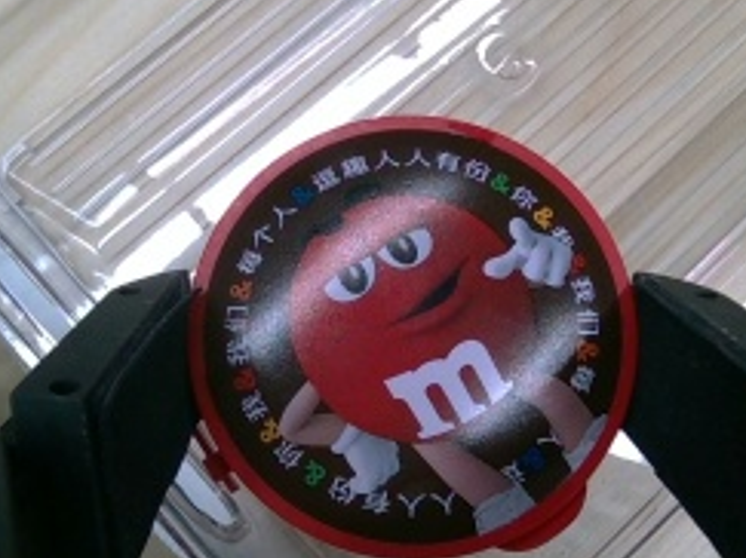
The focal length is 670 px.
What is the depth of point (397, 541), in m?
0.085
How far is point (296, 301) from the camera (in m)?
0.091
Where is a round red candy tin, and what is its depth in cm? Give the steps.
Pixel: (412, 311)
Opposite edges: (191, 337), (633, 337)
Size in pixels = 633 − 191 = 442 px
Real size ≈ 6.1 cm
Distance from the camera = focal length × real size / size in pixels = 670 × 6.1 / 442 = 9.2 cm
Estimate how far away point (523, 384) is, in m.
0.088
